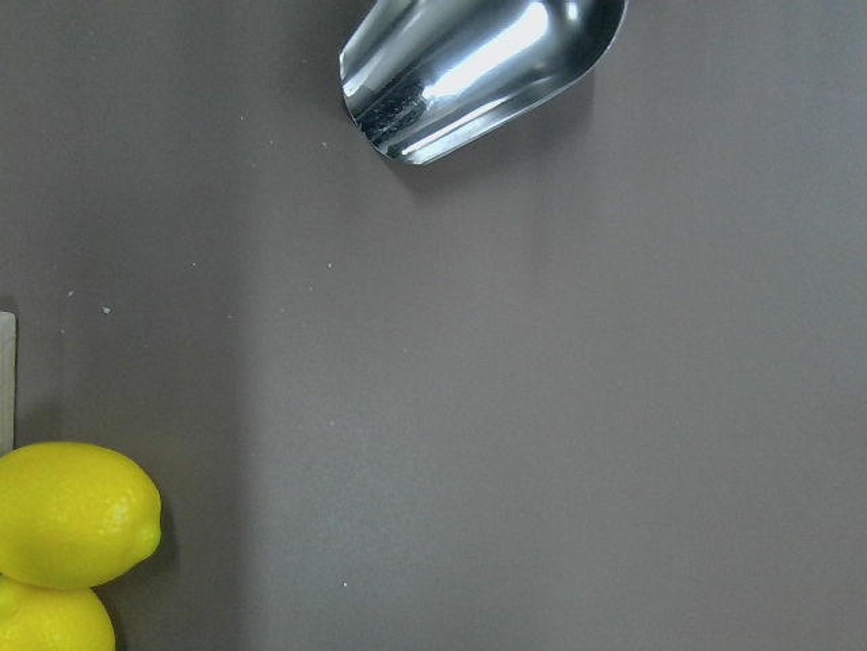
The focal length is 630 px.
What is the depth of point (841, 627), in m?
0.384
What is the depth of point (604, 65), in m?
0.337
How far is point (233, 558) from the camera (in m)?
0.348
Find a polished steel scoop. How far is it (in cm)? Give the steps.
Pixel: (474, 68)
Edge pixels: (339, 82), (576, 82)
Size in pixels = 576 − 339 = 237 px
True size ≈ 11.7 cm
Depth = focal length × true size ÷ size in pixels = 630 × 11.7 ÷ 237 = 31.1 cm
